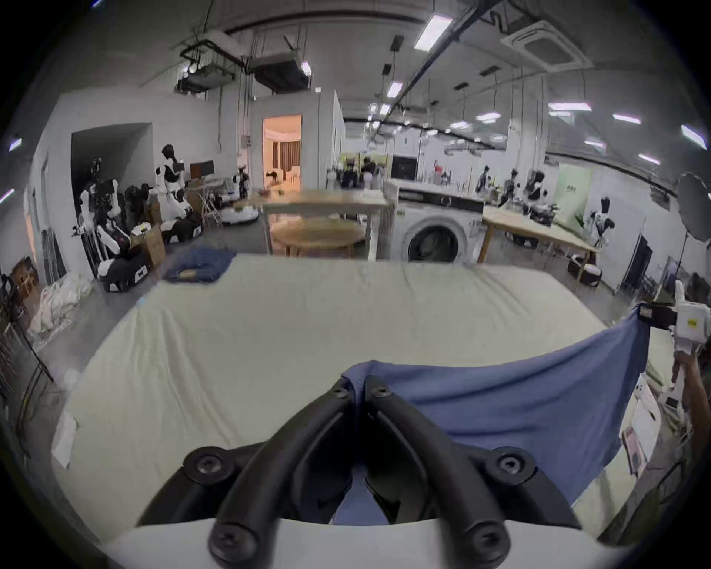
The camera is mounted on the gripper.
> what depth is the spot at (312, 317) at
0.548 m
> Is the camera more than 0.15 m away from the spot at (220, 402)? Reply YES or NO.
YES
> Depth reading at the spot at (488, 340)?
0.491 m
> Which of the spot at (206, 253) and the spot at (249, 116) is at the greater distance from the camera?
the spot at (249, 116)
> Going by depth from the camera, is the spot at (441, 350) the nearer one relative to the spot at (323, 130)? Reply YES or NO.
YES
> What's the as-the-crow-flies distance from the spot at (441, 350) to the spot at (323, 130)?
6.127 m
